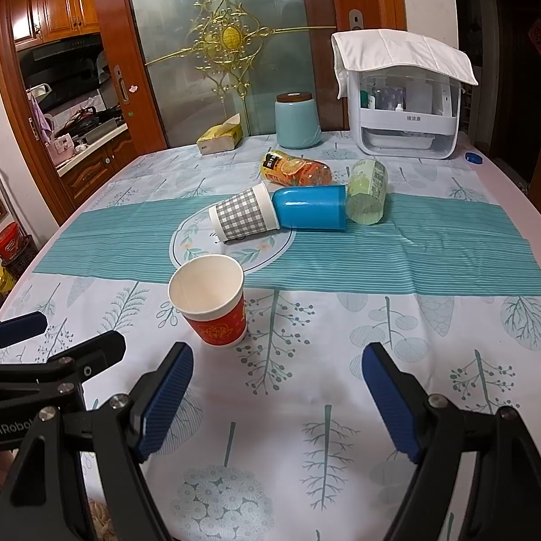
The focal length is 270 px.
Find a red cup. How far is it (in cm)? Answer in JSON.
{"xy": [205, 290], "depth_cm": 25.0}
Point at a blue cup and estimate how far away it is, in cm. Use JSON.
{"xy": [315, 206], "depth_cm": 34.8}
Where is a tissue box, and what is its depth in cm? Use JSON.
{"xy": [221, 137], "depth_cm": 65.4}
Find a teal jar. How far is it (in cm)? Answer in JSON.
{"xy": [294, 109], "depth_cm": 55.2}
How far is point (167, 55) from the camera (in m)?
0.600
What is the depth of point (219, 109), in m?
0.744
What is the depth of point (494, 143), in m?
1.839
